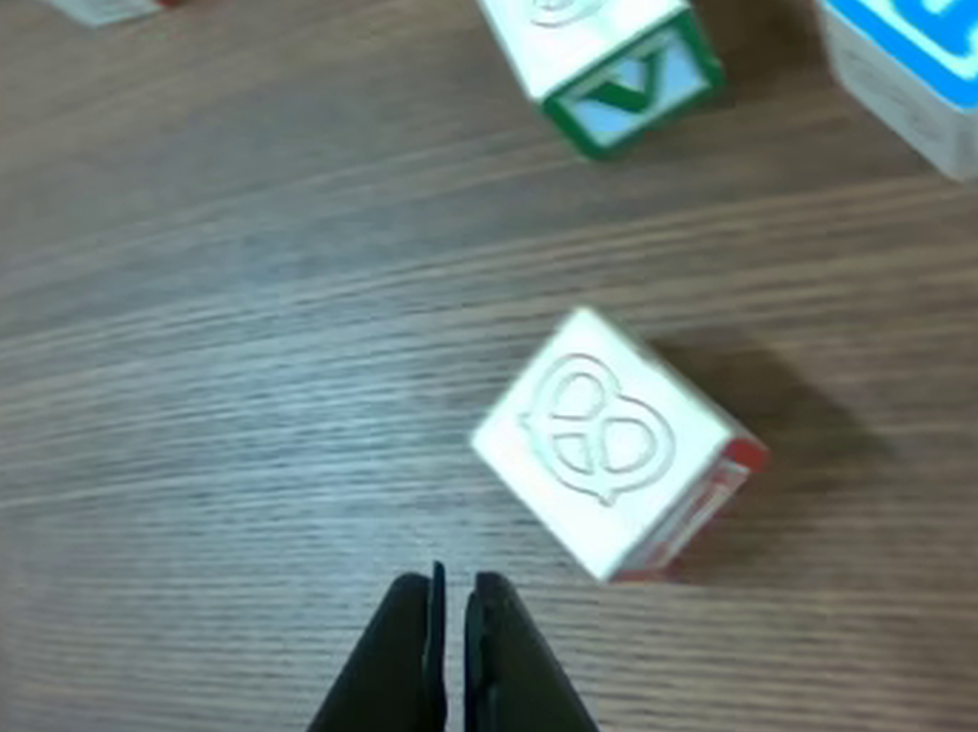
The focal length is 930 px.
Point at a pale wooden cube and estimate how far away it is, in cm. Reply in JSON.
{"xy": [623, 459], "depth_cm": 13.5}
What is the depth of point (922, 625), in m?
0.140
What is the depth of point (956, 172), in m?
0.149
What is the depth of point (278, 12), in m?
0.244
